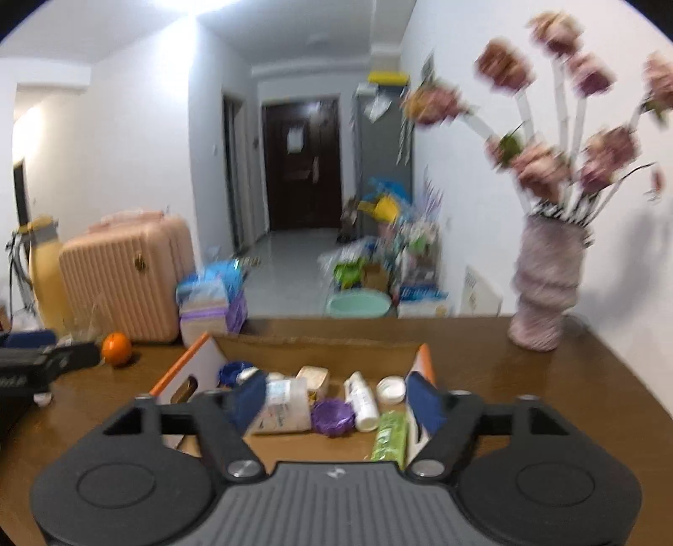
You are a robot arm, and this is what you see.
Determine if the white labelled bottle at (282, 405) sits right or left of the green packet at (389, 434) in the picture.
a: left b: right
Answer: a
To reach the white labelled bottle at (282, 405), which way would the white cap at (390, 389) need to slide across the image, right or left?
a: left b: right
Answer: a
Is the slim white bottle at (361, 400) too wide for the fingers, given they open to 0.05 m?
a: No b: Yes
Answer: a
What displacement of the slim white bottle at (361, 400), in camera-frame left/right, up/down and forward/back, would make it coincide with the green packet at (389, 434)?
a: 0.03 m right, 0.02 m up, 0.06 m back b: 0.03 m right, 0.02 m down, 0.06 m back c: 0.03 m left, 0.02 m down, 0.06 m back d: 0.03 m left, 0.02 m up, 0.06 m back
Answer: b
As the camera sees it, how much left or right, up or down, and forward or back does the purple lid at (333, 415) need to travel to get to the white cap at (390, 389)?
a: 0.08 m left, 0.02 m up, 0.05 m forward b: 0.08 m right, 0.02 m up, 0.05 m forward
Answer: b
